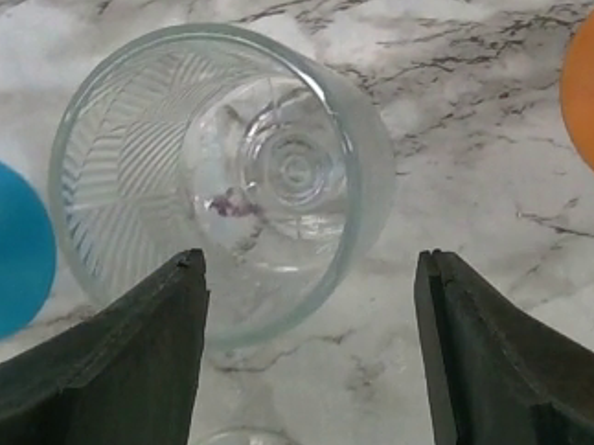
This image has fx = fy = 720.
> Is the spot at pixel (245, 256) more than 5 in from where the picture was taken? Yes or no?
yes
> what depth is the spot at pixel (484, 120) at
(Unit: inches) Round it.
9 in
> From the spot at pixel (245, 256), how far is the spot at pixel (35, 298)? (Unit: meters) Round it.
0.09 m
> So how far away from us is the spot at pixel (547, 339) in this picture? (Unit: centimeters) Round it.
10 cm
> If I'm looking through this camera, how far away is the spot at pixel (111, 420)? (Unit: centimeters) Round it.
9 cm
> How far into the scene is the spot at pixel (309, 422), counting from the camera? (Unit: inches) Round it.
11 in
